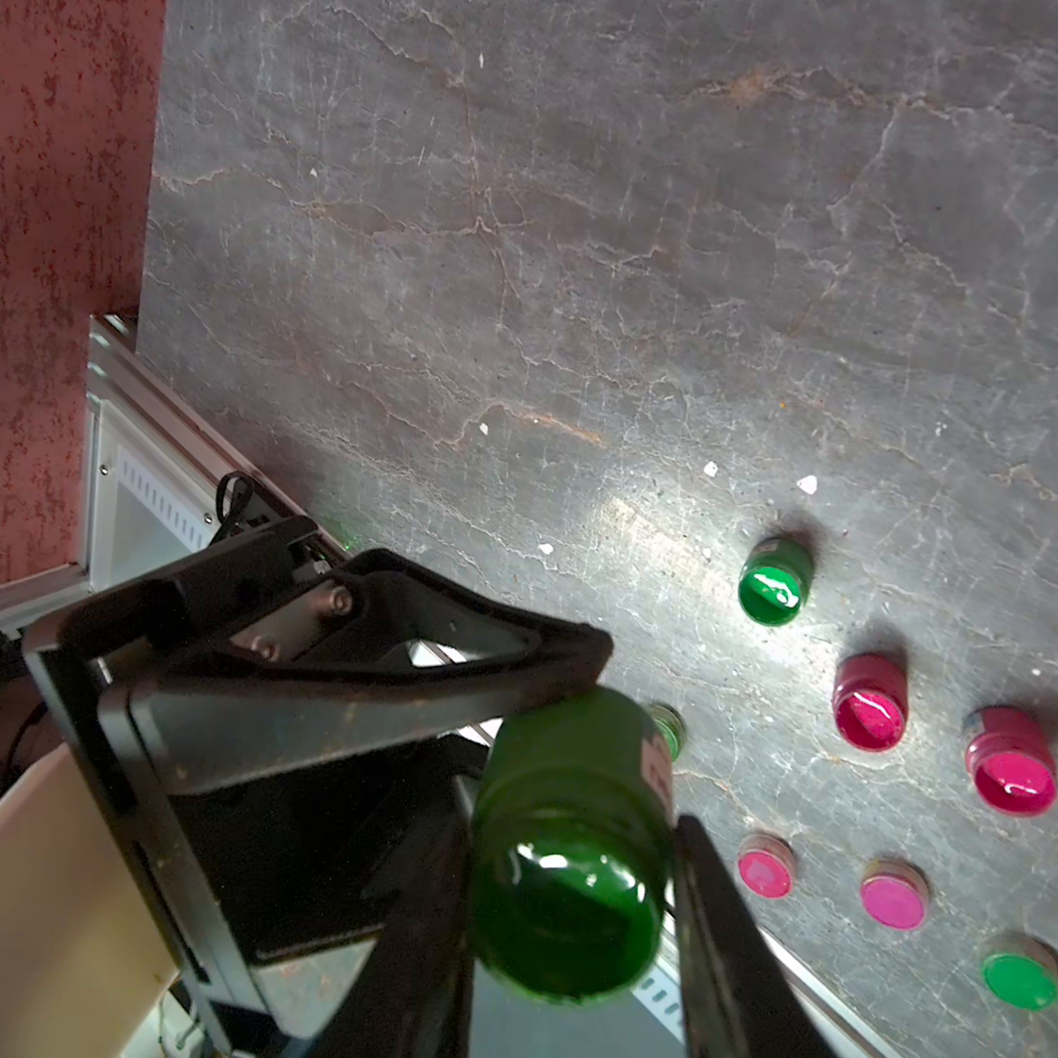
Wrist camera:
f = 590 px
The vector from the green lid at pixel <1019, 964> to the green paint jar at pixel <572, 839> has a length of 35.3 centimetres.
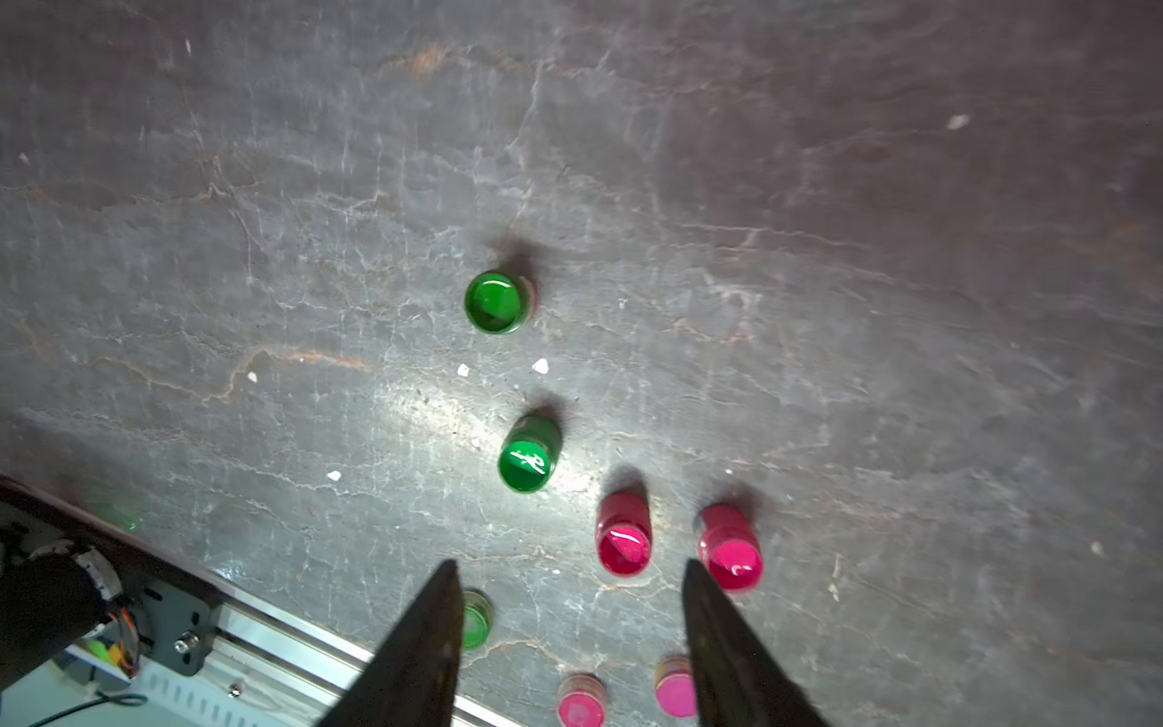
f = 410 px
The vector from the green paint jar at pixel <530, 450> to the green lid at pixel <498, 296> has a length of 7.8 centimetres.
